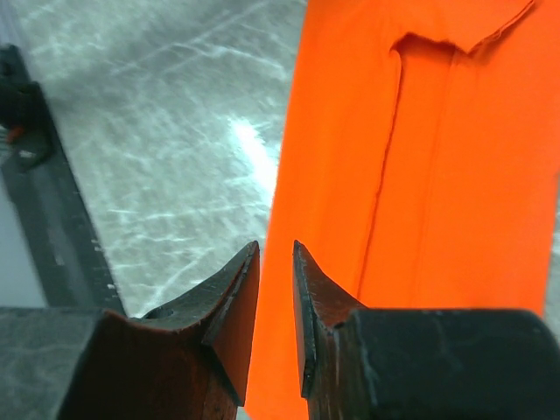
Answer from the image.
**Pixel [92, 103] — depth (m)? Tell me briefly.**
Looking through the camera, pixel [92, 103] is about 0.459 m away.

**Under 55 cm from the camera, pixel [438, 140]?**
yep

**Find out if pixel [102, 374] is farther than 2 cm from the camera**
yep

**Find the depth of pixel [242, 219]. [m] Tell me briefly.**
The range from the camera to pixel [242, 219] is 0.366 m.

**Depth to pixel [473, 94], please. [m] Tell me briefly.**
Pixel [473, 94] sits 0.281 m from the camera.

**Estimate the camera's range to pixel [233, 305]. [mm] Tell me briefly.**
Measured from the camera, pixel [233, 305] is 96 mm away.

